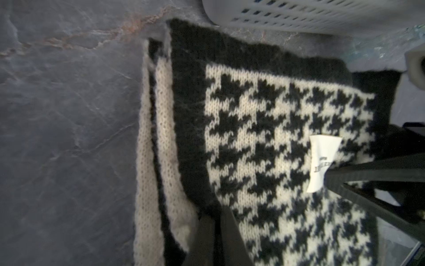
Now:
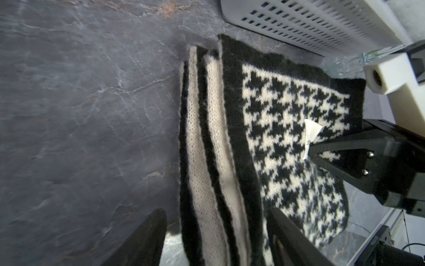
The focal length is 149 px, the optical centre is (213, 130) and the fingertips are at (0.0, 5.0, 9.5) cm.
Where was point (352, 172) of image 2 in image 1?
[400, 212]
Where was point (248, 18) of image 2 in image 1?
[241, 17]
